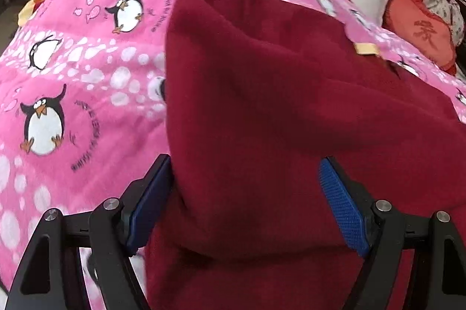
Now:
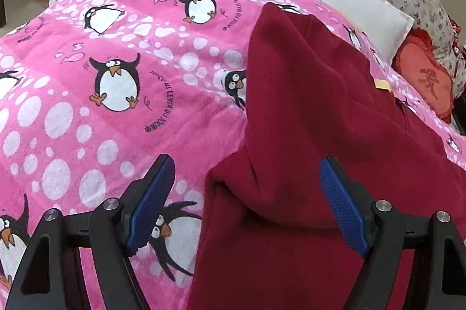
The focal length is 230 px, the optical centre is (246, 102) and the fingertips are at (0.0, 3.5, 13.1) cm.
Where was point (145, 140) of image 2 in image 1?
[73, 180]
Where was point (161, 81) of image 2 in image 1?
[86, 110]
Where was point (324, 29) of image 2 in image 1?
out of view
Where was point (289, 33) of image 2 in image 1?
[206, 17]
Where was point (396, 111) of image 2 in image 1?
[388, 77]
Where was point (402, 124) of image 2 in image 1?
[397, 92]
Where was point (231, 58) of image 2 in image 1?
[162, 62]
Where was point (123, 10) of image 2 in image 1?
[60, 38]
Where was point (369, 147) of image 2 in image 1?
[355, 134]
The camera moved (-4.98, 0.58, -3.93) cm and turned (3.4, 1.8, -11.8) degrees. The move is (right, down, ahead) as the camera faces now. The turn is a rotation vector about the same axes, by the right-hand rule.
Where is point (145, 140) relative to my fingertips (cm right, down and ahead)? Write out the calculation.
In image 1: (73, 180)
Lens distortion: too large to triangulate
Depth ≈ 13.7 cm
Right of the camera ≈ -6.5 cm
Down from the camera ≈ 2.5 cm
Offset = (right, down, depth) - fingertips = (-6.5, 2.5, 13.7) - (0.0, 3.5, 13.1) = (-6.5, -1.0, 0.6) cm
Would the fingertips close on that exact spot? no
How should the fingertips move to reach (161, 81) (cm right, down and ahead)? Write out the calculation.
In image 1: (86, 110)
Lens distortion: too large to triangulate
Depth ≈ 16.7 cm
Right of the camera ≈ -6.4 cm
Down from the camera ≈ -1.6 cm
Offset = (right, down, depth) - fingertips = (-6.4, -1.6, 16.7) - (0.0, 3.5, 13.1) = (-6.4, -5.1, 3.6) cm
Would the fingertips close on that exact spot? no
